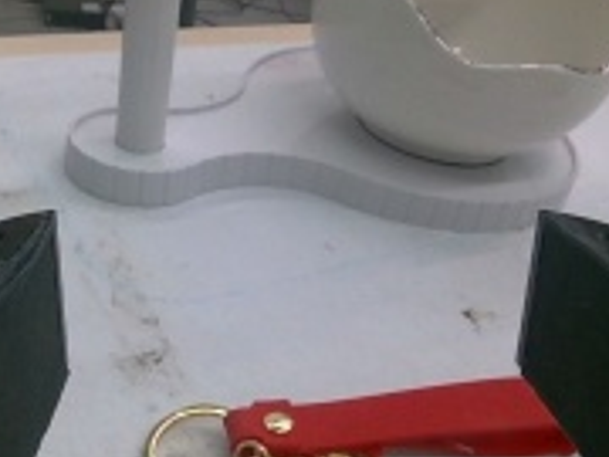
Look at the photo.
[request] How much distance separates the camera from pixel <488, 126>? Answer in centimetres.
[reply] 30.5 cm
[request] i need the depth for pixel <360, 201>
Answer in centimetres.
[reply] 31.4 cm
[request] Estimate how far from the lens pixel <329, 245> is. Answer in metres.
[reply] 0.287 m
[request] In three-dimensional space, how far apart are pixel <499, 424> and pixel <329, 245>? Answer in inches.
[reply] 4.1 in
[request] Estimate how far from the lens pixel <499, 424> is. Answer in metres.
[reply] 0.207 m
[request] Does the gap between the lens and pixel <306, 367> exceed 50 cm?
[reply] No
